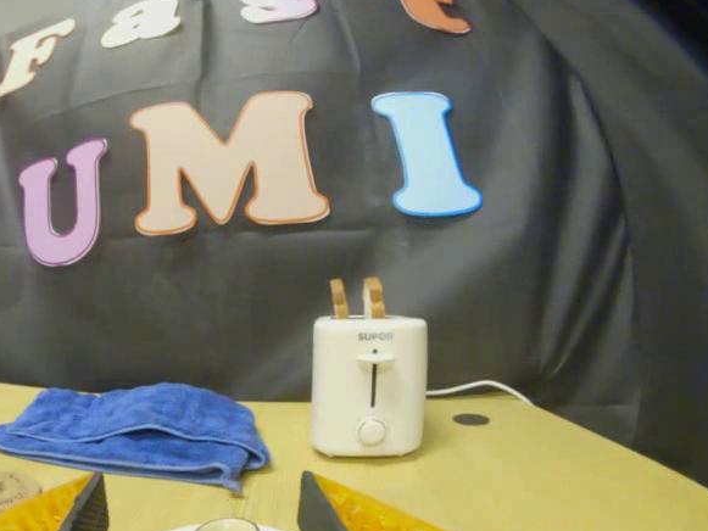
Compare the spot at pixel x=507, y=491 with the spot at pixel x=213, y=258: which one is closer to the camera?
the spot at pixel x=507, y=491
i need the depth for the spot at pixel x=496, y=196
80.1 centimeters
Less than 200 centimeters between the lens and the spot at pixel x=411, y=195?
yes
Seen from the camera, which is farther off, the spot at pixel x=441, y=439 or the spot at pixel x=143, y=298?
the spot at pixel x=143, y=298
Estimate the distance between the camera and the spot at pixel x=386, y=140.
81.1 centimeters
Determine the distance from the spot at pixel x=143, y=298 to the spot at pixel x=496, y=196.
78.7 centimeters
